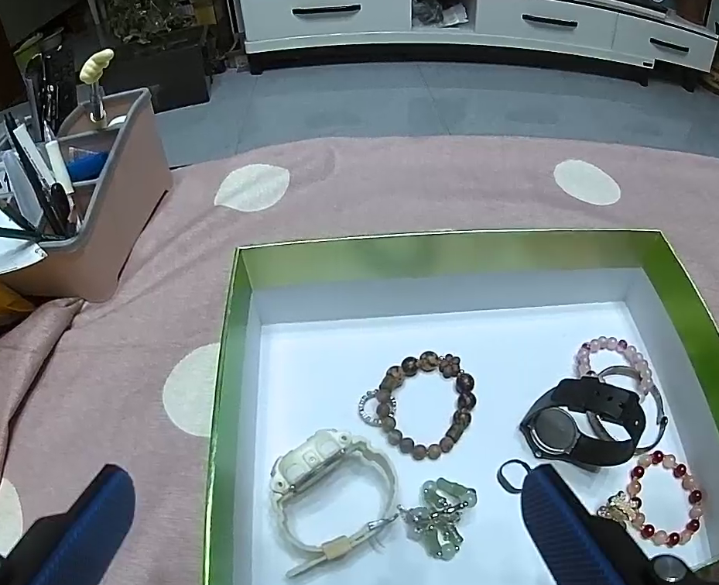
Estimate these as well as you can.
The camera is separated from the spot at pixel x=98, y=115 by 32.0cm.
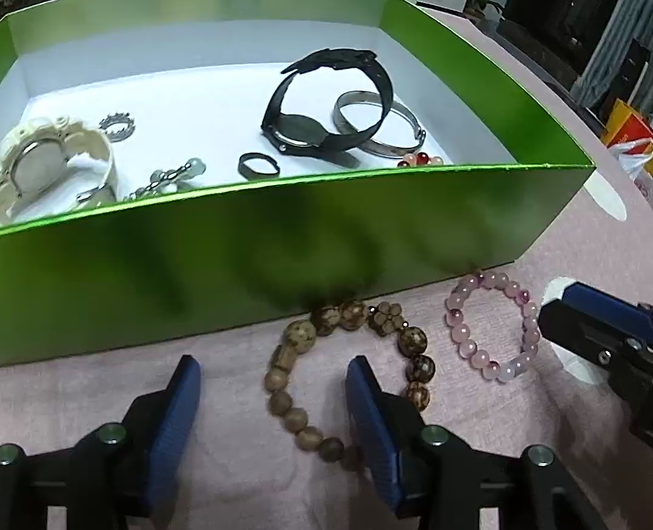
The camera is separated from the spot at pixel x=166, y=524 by 8.9cm.
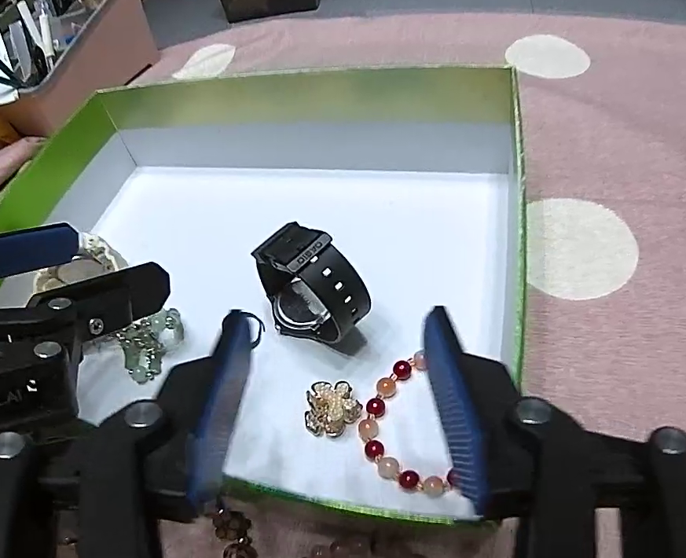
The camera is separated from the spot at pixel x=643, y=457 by 7.1cm.
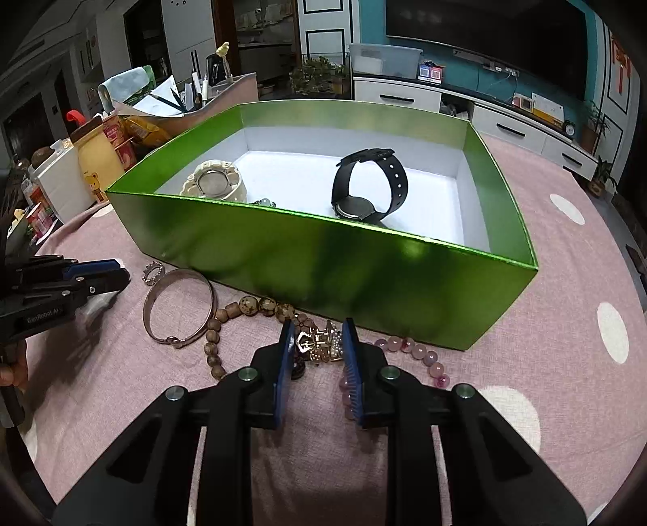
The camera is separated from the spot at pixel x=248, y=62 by 217.1cm.
